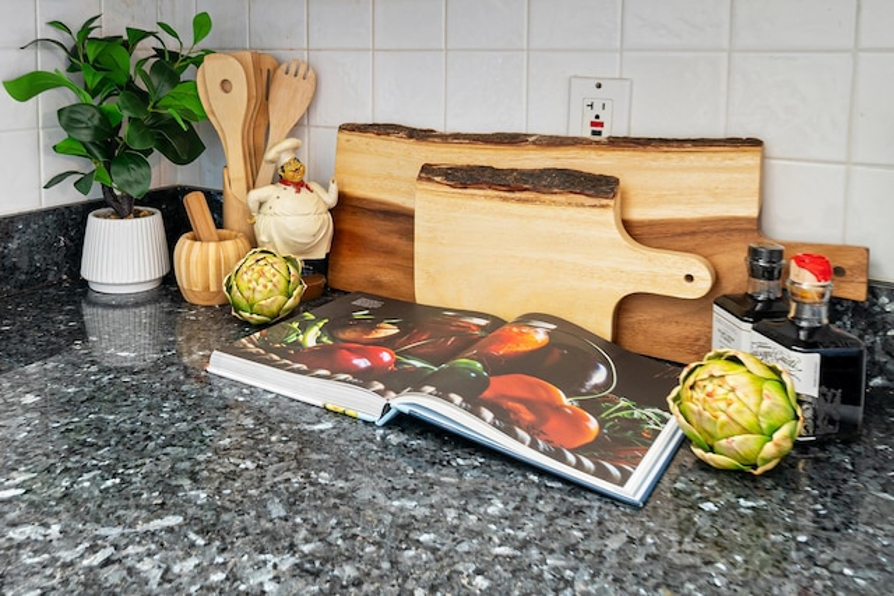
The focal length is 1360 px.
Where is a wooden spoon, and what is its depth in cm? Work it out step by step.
Pixel: (229, 112)
Endpoints: (220, 53), (243, 200)
Apparent span = √((243 - 220)² + (200 - 53)²) = 149 px
Actual span ≈ 17.1 cm
Depth = focal length · actual span / apparent span = 1360 · 17.1 / 149 = 156.1 cm
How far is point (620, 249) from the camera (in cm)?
133.5
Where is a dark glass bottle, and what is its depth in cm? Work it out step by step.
Pixel: (816, 359)
Endpoints: (792, 258), (843, 437)
Apparent span = √((843 - 792)² + (437 - 258)²) = 186 px
Actual span ≈ 15.7 cm
Depth = focal length · actual span / apparent span = 1360 · 15.7 / 186 = 114.8 cm
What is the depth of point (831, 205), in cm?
129.5
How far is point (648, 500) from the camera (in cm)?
108.5
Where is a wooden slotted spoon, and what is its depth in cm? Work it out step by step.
Pixel: (285, 108)
Endpoints: (260, 186), (301, 62)
Apparent span = √((301 - 260)² + (186 - 62)²) = 131 px
Actual span ≈ 15.4 cm
Depth = focal length · actual span / apparent span = 1360 · 15.4 / 131 = 159.9 cm
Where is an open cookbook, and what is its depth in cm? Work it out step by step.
Pixel: (477, 385)
Endpoints: (221, 348), (682, 436)
Apparent span = √((682 - 221)² + (436 - 348)²) = 469 px
Actual span ≈ 42.9 cm
Depth = focal length · actual span / apparent span = 1360 · 42.9 / 469 = 124.4 cm
